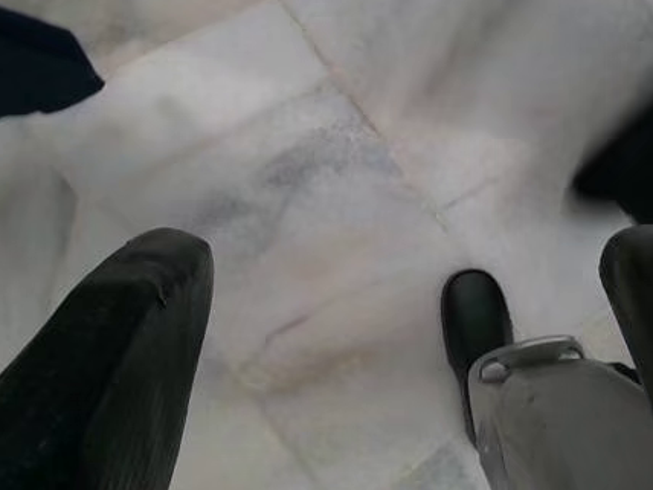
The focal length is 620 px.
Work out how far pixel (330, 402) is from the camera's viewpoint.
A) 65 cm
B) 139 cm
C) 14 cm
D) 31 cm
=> A) 65 cm
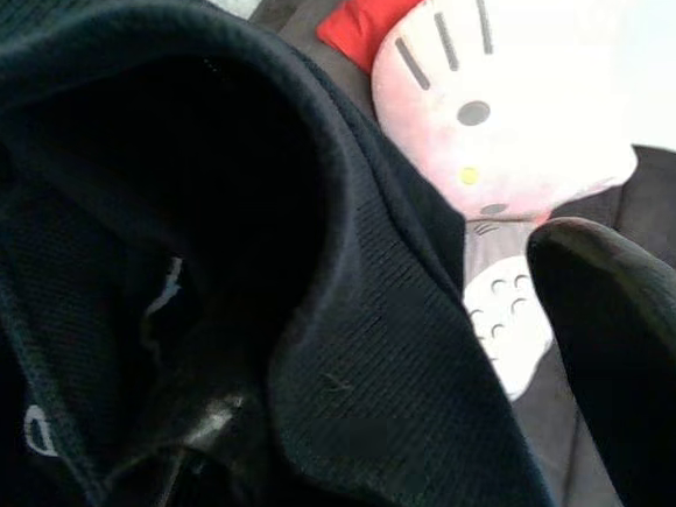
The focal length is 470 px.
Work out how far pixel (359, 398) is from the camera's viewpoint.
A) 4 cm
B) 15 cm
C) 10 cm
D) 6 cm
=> D) 6 cm
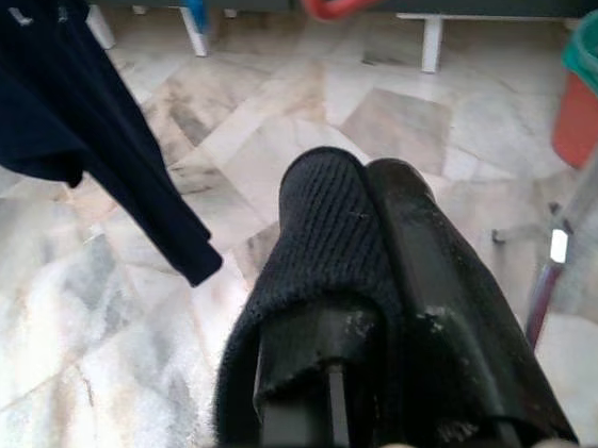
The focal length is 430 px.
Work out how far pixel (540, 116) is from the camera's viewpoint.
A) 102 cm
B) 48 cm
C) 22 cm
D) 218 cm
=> A) 102 cm
